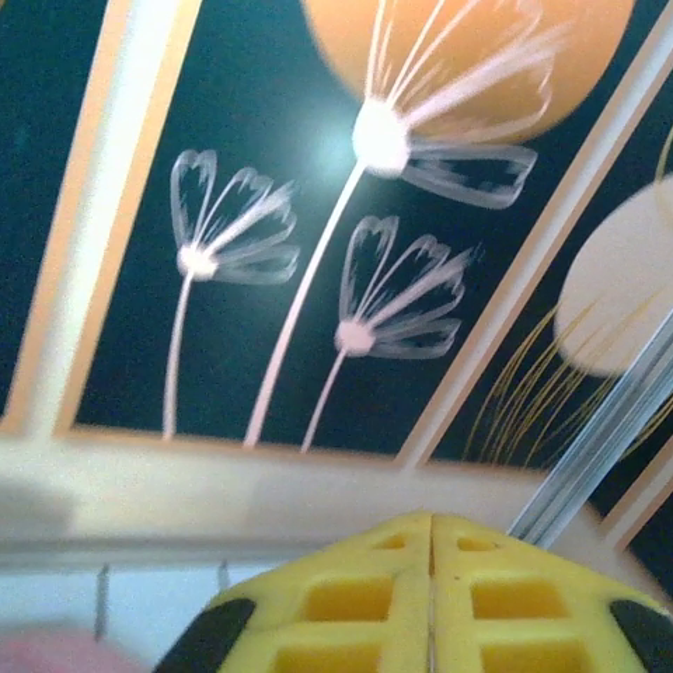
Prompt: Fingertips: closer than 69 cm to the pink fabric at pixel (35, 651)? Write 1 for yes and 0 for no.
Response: 1

